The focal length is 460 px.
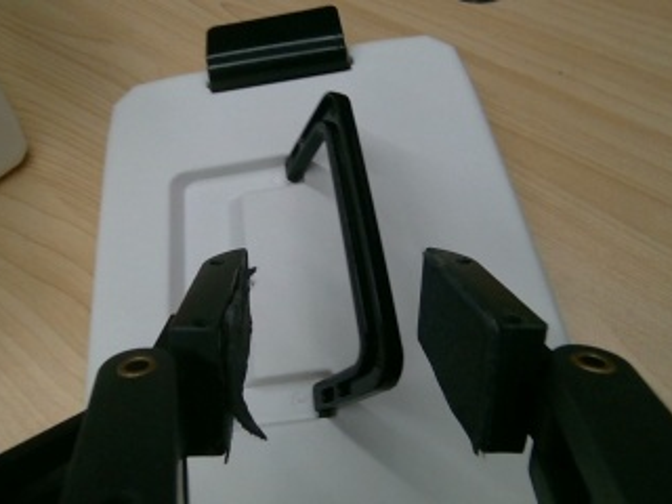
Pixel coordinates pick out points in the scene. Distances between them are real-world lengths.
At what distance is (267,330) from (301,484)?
0.053 metres

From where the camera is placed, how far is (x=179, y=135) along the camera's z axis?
0.684 feet

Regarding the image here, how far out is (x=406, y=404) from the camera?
15.7cm

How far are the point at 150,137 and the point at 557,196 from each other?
0.616 feet

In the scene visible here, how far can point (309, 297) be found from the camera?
0.174 m

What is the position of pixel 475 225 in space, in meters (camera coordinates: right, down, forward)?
(0.055, -0.010, 0.187)

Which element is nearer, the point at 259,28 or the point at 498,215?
the point at 498,215

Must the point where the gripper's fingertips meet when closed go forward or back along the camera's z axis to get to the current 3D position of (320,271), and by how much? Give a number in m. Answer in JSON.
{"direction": "forward", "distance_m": 0.065}

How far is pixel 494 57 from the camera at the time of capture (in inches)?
9.75

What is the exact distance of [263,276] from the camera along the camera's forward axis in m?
0.178

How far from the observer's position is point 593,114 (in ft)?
0.751

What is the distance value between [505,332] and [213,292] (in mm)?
49

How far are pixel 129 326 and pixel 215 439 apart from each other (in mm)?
119

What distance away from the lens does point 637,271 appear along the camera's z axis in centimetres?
19.5

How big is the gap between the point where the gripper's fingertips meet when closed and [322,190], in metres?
0.087

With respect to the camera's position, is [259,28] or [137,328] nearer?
[137,328]

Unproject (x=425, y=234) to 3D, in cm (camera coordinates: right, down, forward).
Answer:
(3.5, -0.7, 18.6)

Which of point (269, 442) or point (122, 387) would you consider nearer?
point (122, 387)

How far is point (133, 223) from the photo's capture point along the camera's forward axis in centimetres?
19.0

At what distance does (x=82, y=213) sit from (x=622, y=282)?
24.7cm

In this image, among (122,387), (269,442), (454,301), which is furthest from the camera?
(269,442)

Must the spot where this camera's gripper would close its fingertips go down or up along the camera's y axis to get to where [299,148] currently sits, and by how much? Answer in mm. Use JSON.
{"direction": "up", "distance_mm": 48}

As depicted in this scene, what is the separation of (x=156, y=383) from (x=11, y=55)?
0.313m

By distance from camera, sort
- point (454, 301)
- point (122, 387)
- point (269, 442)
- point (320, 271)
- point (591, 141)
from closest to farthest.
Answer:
point (122, 387) < point (454, 301) < point (269, 442) < point (320, 271) < point (591, 141)

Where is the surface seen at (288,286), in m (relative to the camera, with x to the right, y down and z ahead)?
(-0.018, 0.013, 0.176)

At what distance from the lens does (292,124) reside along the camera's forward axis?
209mm

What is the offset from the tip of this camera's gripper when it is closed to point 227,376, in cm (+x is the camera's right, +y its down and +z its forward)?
(-1.7, 1.4, -4.0)
